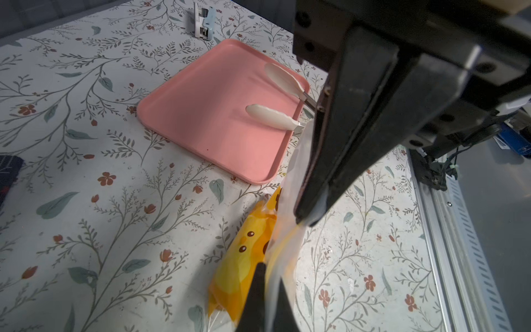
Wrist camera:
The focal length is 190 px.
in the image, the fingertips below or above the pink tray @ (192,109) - Below.
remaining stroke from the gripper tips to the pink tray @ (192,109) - 24.3 cm.
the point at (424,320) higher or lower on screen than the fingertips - Lower.
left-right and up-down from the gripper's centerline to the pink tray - Left 11.7 cm, then up 2.8 cm.
